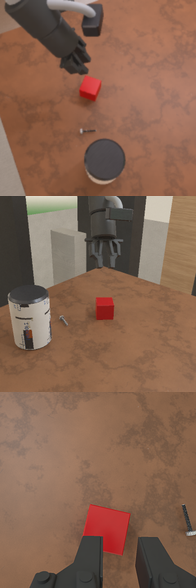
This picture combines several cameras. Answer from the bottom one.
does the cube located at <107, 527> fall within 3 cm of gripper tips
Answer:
No
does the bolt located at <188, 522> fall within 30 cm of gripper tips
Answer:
Yes
